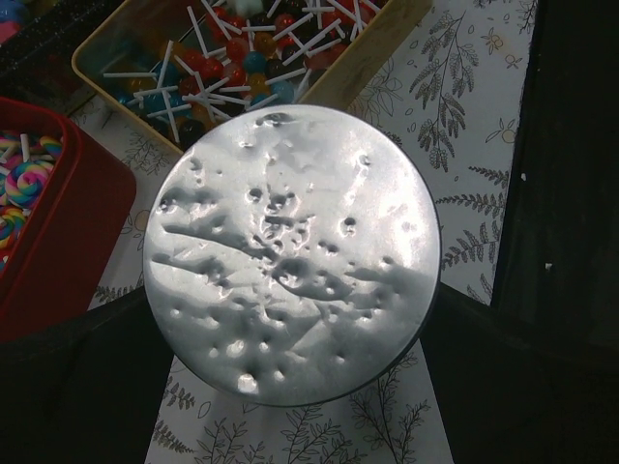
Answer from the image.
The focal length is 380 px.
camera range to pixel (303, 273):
0.098 m
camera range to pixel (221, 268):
0.102 m
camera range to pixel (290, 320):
0.096 m
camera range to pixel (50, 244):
0.173 m
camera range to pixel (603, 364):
0.061 m
